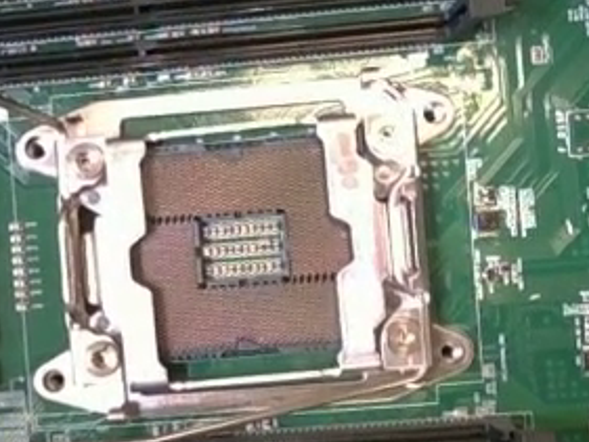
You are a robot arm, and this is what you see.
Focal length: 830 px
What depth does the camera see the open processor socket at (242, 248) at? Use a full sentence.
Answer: The open processor socket at (242, 248) sits 19.7 cm from the camera.
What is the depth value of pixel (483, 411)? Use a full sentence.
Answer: Measured from the camera, pixel (483, 411) is 20.1 cm away.
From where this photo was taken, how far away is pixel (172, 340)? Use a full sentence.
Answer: From the look of it, pixel (172, 340) is 19.3 cm from the camera.
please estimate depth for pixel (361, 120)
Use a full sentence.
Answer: In this image, the depth of pixel (361, 120) is roughly 19.9 cm.
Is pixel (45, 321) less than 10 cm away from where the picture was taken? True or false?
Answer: False.
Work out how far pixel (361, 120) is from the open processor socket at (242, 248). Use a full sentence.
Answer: In the real scene, pixel (361, 120) and the open processor socket at (242, 248) are separated by 4.0 cm, point to point.
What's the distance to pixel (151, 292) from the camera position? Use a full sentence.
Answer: The z-distance from the camera to pixel (151, 292) is 19.3 cm.
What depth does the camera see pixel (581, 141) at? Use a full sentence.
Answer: From where the picture was taken, pixel (581, 141) is about 20.7 cm away.
